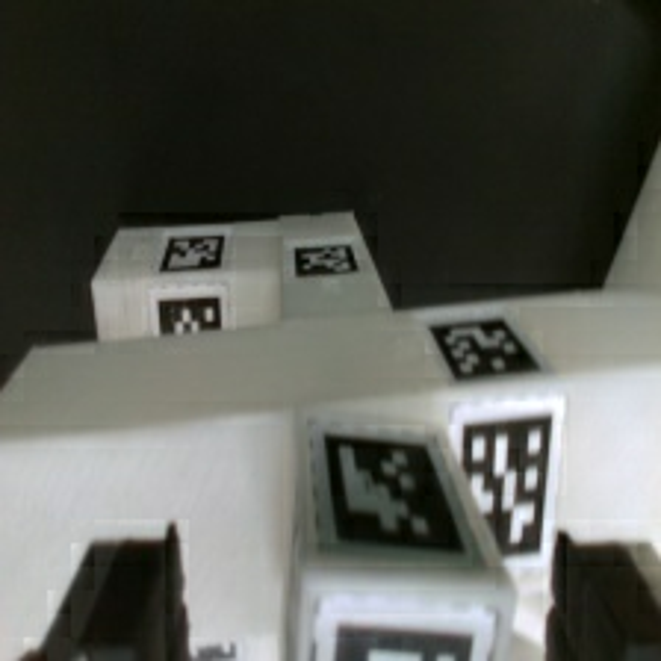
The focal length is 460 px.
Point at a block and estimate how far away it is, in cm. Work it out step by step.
Pixel: (393, 556)
Edges: (296, 540), (491, 540)
Span in the image = 491 − 296 = 195 px
True span ≈ 3.1 cm
Distance from the camera = focal length × true span / span in the image = 460 × 3.1 / 195 = 7.3 cm
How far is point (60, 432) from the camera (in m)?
0.090
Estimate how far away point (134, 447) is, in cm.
9.1
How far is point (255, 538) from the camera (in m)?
0.098
